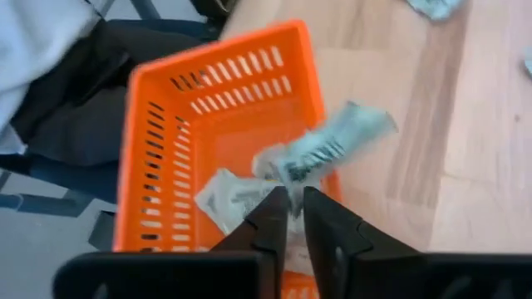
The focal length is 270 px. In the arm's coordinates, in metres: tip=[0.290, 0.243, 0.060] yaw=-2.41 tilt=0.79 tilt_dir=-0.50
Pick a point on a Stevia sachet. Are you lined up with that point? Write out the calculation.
Stevia sachet: pixel (332, 144)
Where the gripper would land if lowered vertically: (317, 217)
Error right in the image ≈ 0.017 m
Error up in the image ≈ 0.018 m
Image right, in the arm's axes = (cos(yaw), sin(yaw)) = (cos(-2.41), sin(-2.41)) = (-0.744, -0.668)
Image up, in the arm's axes = (-sin(yaw), cos(yaw)) = (0.668, -0.744)
Move = error right × image right + error up × image up = 0.017 × (-0.744, -0.668) + 0.018 × (0.668, -0.744) = (-0.001, -0.025) m
Goal = tip + move = (0.290, 0.243) + (-0.001, -0.025) = (0.289, 0.218) m
Distance to move = √((-0.001)² + (-0.025)²) = 0.025 m
Lined up (within 0.02 m)? 0.025 ≥ 0.02, so no
